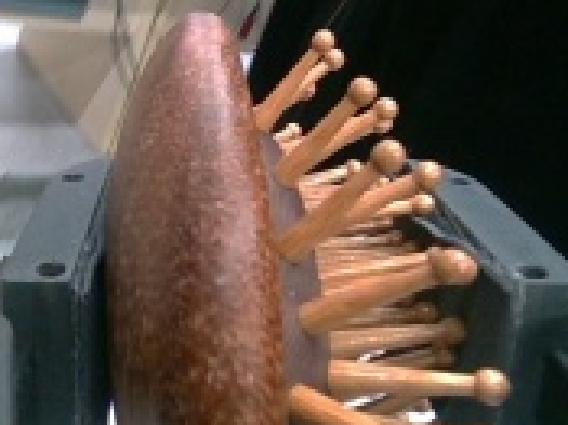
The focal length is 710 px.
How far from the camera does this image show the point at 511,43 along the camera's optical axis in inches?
52.81

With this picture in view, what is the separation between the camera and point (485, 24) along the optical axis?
4.498 ft

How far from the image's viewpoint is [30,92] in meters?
1.771

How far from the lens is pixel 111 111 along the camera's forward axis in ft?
5.343

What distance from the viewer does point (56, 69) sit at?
70.35 inches

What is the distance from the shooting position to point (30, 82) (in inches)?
71.34

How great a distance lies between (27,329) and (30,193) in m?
1.459

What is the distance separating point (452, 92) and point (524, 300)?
140.7 cm

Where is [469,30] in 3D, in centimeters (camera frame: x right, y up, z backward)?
(34.9, 35.2, -139.7)

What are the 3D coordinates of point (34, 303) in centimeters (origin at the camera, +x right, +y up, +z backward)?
(-2.8, -1.0, -7.7)

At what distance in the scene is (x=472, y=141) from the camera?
4.645ft

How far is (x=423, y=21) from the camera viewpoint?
140.1cm

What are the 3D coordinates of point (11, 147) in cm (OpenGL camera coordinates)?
(-62.7, 14.9, -154.5)

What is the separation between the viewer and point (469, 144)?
4.658 feet
